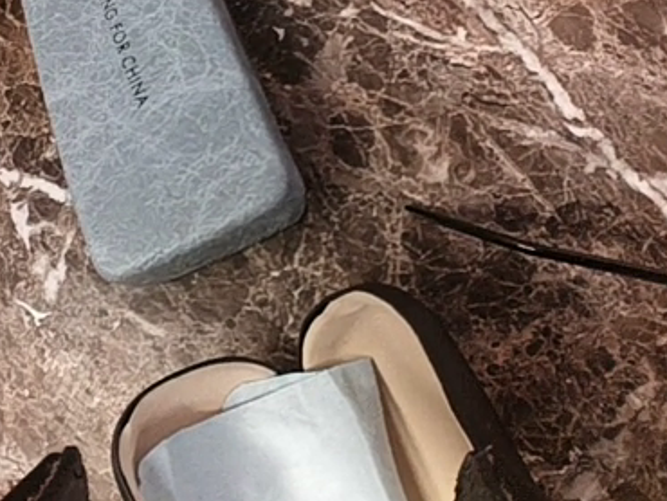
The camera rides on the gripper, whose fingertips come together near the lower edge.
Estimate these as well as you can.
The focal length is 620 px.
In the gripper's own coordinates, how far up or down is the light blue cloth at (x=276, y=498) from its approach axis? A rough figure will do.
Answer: Go 7 centimeters down.
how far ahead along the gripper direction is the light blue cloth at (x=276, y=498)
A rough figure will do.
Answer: Around 4 centimeters to go.
